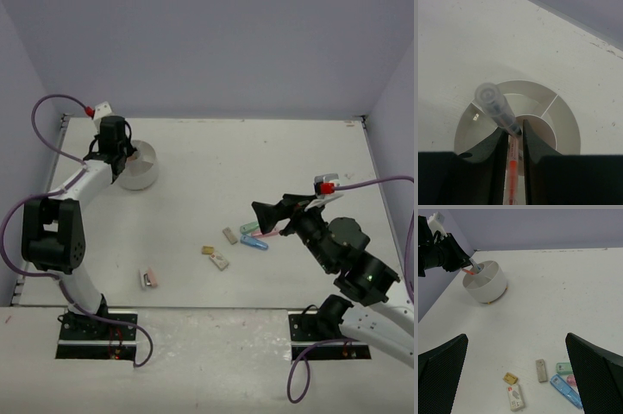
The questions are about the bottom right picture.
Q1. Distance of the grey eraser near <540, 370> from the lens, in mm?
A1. About 409 mm.

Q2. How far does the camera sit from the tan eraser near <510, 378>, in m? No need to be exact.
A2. About 0.42 m.

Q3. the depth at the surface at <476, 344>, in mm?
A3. About 539 mm.

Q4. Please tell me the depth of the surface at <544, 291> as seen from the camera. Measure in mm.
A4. About 575 mm.

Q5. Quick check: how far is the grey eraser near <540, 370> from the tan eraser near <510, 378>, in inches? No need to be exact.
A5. About 3 in.

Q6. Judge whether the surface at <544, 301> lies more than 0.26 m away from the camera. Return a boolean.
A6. True

